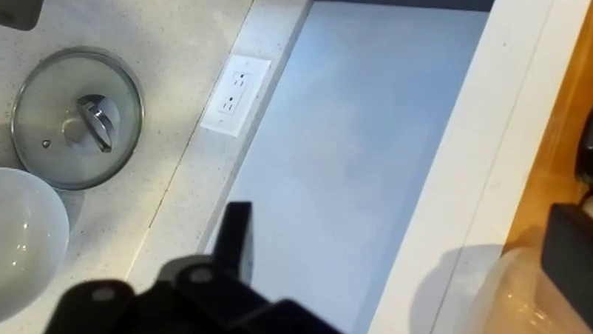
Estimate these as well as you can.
Out of the point at (463, 333) and the point at (384, 98), which is closer in? Answer in a sentence.
Looking at the point at (463, 333) and the point at (384, 98), the camera sits closer to the point at (463, 333).

Which is further into the scene, the point at (365, 302) or the container at pixel (518, 314)? Answer in a sentence.
Between the point at (365, 302) and the container at pixel (518, 314), the one lying at greater depth is the point at (365, 302).

Range to the point at (311, 246), in metres? Answer in a sentence.
Looking through the camera, the point at (311, 246) is about 0.685 m away.

Camera-to-point at (415, 4) range, in metres? Answer in a sentence.
The depth of the point at (415, 4) is 0.721 m.

Compute the depth of the point at (71, 294) in camera coordinates. In metres, please. Answer in a sentence.
Along the camera's viewing axis, the point at (71, 294) is 0.107 m out.

I'd like the distance from the camera to the point at (404, 221). In metres, please. Answer in a sentence.
From where the picture was taken, the point at (404, 221) is about 0.638 m away.

